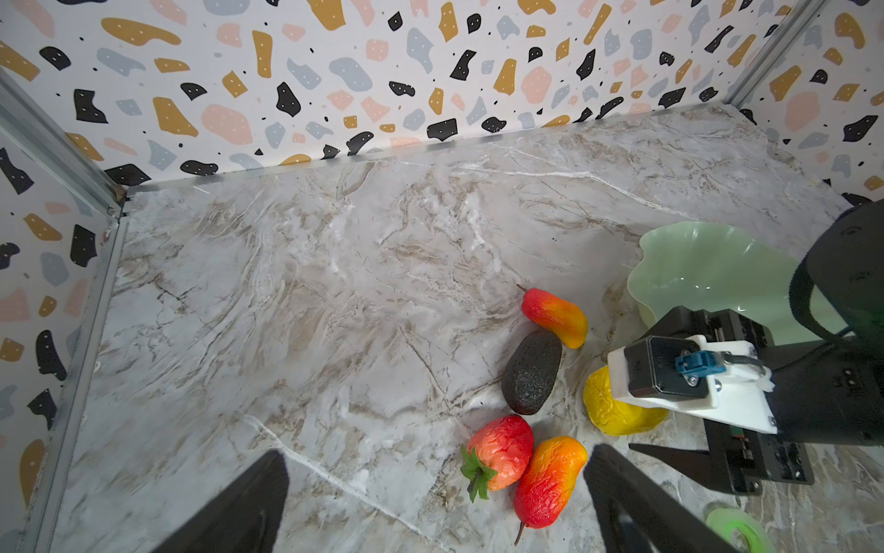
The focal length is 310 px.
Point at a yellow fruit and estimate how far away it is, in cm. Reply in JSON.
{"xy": [621, 419], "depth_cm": 29.3}
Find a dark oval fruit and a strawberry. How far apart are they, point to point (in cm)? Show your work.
Dark oval fruit: at (532, 367), depth ~ 30.6 cm
Strawberry: at (498, 450), depth ~ 27.1 cm
Difference across the image ~ 7.2 cm
Depth difference = 30.6 - 27.1 = 3.5 cm
Total distance = sqrt(difference across the image**2 + depth difference**2) = sqrt(7.2**2 + 3.5**2) = 8.0 cm
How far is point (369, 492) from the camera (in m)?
0.289
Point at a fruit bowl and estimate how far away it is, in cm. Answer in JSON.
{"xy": [707, 267], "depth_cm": 40.2}
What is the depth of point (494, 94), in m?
0.530
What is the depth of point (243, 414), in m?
0.315
